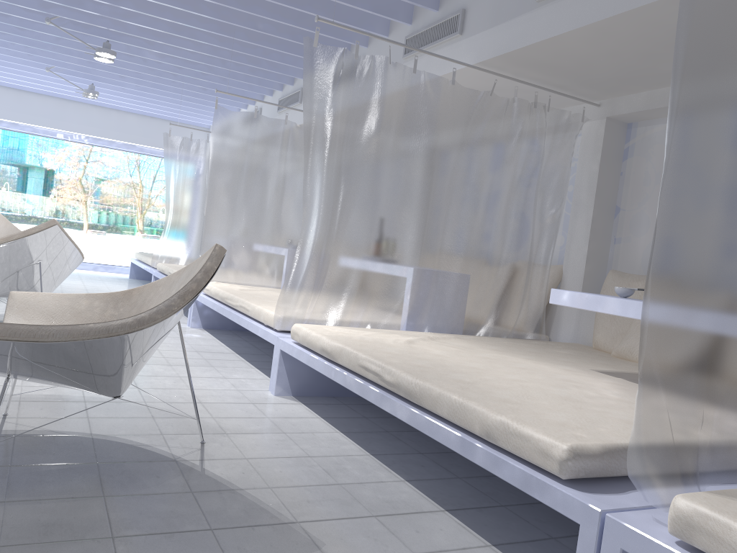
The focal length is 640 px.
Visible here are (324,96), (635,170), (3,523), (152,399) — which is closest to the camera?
(3,523)

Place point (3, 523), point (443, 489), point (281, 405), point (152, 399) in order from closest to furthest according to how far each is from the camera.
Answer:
point (3, 523) < point (443, 489) < point (152, 399) < point (281, 405)

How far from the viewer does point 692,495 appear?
127 cm

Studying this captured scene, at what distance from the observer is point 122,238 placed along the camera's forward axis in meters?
11.4

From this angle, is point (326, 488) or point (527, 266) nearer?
point (326, 488)

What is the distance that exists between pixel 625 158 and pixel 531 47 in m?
1.27

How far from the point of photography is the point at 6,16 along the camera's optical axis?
5.82 metres

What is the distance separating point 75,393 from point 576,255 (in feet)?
10.2

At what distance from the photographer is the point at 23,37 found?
6.21m

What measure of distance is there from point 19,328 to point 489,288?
2.82m

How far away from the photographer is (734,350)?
60.0 inches

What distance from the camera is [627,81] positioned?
12.3ft

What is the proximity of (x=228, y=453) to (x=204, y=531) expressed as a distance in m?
0.64

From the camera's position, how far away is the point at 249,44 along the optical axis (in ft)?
19.0

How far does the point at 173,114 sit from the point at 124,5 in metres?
4.69

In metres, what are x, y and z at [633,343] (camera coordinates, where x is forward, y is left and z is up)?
(3.47, -1.44, -0.36)

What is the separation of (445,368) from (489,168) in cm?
179

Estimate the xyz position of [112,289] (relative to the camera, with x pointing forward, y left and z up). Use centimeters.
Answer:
(751, 301, -15)

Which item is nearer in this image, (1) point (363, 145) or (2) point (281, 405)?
(2) point (281, 405)

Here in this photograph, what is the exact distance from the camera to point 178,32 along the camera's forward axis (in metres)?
5.51

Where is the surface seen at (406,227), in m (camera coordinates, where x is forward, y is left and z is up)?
(3.65, -0.22, 0.28)

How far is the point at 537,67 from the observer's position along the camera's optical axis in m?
3.72

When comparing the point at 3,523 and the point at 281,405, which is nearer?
the point at 3,523
